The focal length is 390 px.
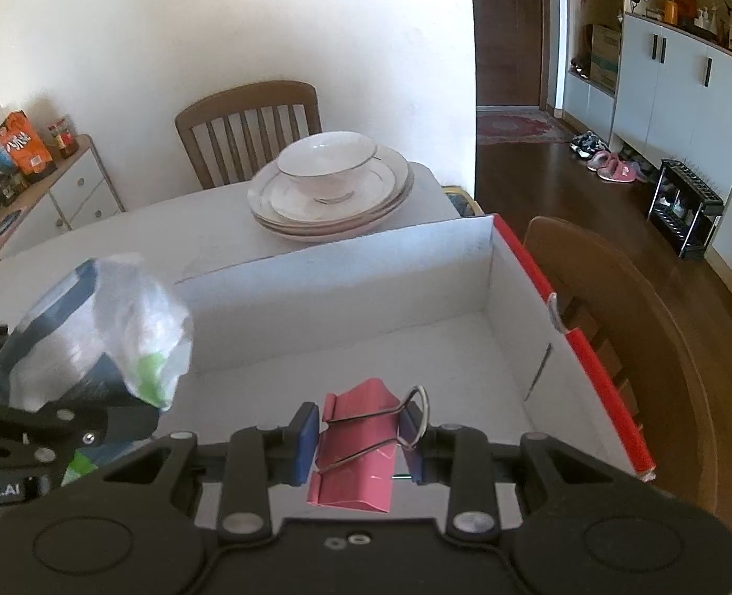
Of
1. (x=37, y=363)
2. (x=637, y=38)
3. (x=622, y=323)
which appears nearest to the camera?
(x=37, y=363)

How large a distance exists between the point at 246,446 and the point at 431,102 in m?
1.264

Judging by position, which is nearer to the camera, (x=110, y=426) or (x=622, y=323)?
(x=110, y=426)

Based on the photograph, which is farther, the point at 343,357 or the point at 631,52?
the point at 631,52

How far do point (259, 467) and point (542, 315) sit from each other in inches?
8.26

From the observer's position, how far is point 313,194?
43.6 cm

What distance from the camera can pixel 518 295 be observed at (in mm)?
267

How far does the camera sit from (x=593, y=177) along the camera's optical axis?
1.929 meters

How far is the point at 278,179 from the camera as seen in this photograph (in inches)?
19.46

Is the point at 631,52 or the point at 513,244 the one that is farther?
the point at 631,52

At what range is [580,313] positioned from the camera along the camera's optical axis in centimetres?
40.3

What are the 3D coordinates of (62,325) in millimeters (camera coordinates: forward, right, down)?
(95, -95, 7)

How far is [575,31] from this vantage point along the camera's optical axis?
199.2cm

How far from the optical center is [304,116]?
105.5 cm

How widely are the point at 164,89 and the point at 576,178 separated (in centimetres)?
205.4

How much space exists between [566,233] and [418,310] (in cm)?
20.8

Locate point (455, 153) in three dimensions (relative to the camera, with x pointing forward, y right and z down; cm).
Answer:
(127.3, 30.9, -50.2)

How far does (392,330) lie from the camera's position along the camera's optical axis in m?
0.350

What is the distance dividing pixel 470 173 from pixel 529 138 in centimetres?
131.9

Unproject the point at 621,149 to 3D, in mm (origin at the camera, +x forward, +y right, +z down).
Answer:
(1982, 1630, -964)

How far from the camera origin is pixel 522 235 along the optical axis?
162.8 cm

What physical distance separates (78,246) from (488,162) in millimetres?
2085

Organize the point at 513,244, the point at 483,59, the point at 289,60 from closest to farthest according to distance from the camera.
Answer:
the point at 513,244, the point at 289,60, the point at 483,59
